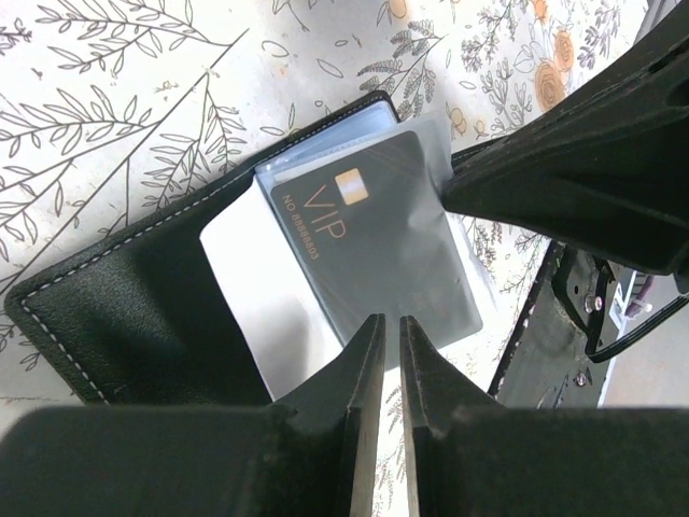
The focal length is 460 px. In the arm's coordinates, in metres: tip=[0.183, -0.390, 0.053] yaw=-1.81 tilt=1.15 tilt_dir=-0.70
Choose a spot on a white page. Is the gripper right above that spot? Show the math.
White page: at (265, 291)
Spot straight below the gripper: (325, 318)
Error right in the picture ~ -0.023 m
Error up in the picture ~ 0.010 m
Picture right, in the arm's axes = (cos(yaw), sin(yaw)) = (cos(-1.81), sin(-1.81)) = (-0.237, -0.972)
Picture up, in the arm's axes = (-sin(yaw), cos(yaw)) = (0.972, -0.237)
Move = error right * picture right + error up * picture up = -0.023 * (-0.237, -0.972) + 0.010 * (0.972, -0.237) = (0.015, 0.020) m
New position = tip + move = (0.183, -0.390) + (0.015, 0.020) = (0.198, -0.370) m
Distance to move = sqrt(0.015**2 + 0.020**2) = 0.025 m
Lined up (within 0.02 m)? 0.025 >= 0.02, so no
